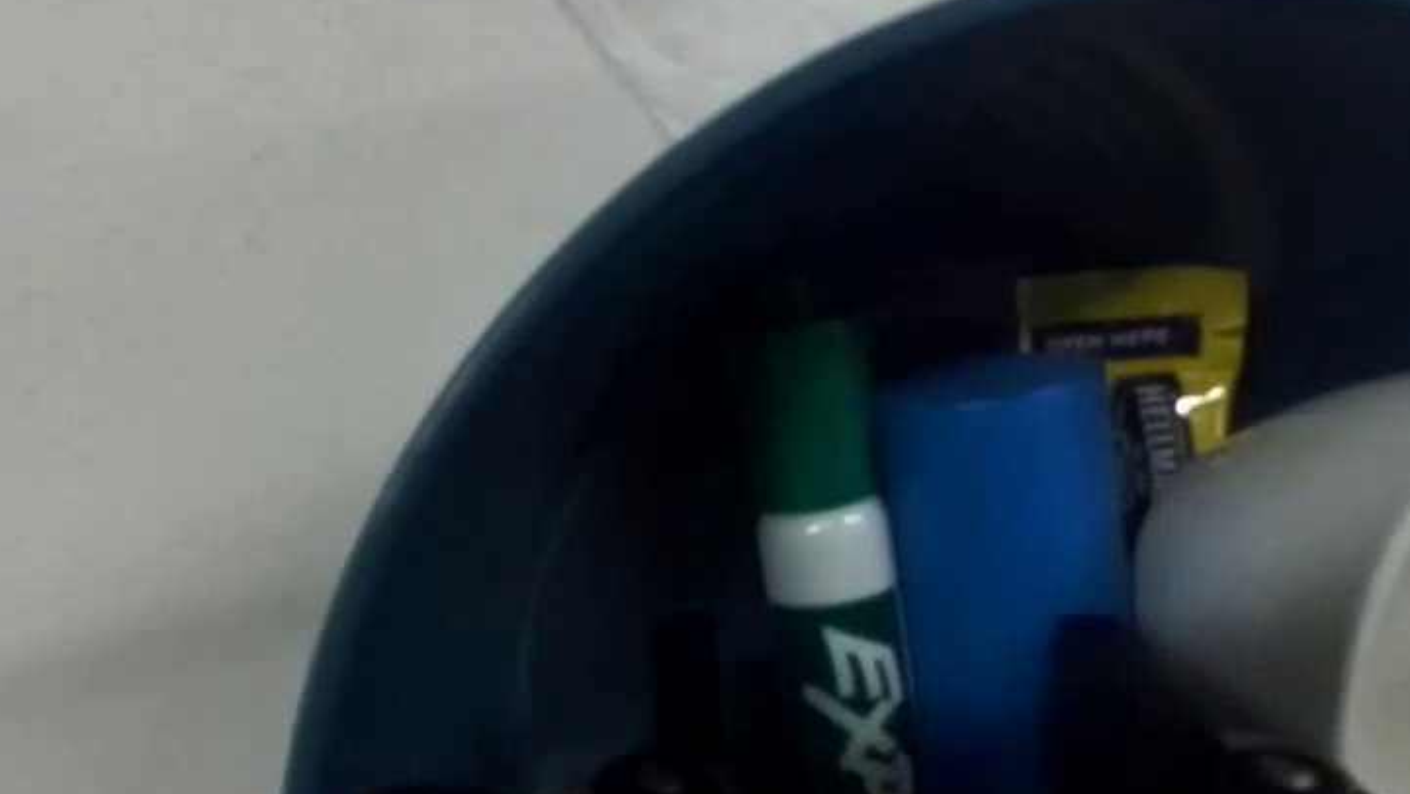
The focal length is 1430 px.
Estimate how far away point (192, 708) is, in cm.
18.8
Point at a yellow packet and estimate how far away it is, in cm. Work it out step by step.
Location: (1160, 317)
Opposite edges: (1131, 271), (1147, 501)
Size in the image = √((1147 − 1131)² + (501 − 271)²) = 231 px
True size ≈ 2.9 cm
Distance = focal length × true size / size in the image = 1430 × 2.9 / 231 = 18.0 cm
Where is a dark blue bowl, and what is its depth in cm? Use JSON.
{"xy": [1291, 116], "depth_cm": 15.1}
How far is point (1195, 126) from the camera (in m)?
0.154
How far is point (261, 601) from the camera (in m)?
0.186
